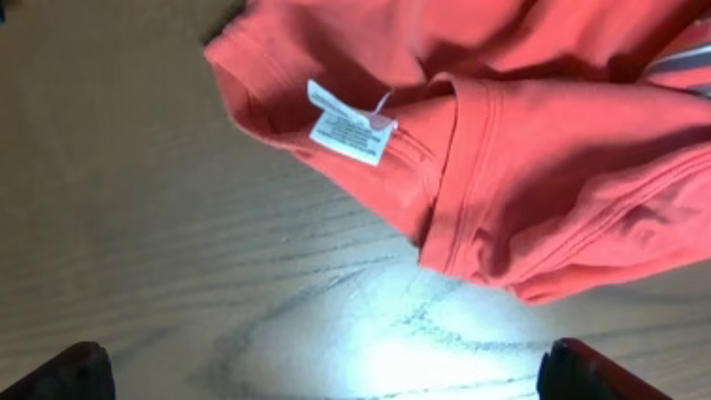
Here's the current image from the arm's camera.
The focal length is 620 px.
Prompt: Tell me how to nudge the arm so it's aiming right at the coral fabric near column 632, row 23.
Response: Right by 14.4 centimeters, then up by 0.2 centimeters.

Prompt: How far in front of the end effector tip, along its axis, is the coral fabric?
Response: 21.5 centimeters.

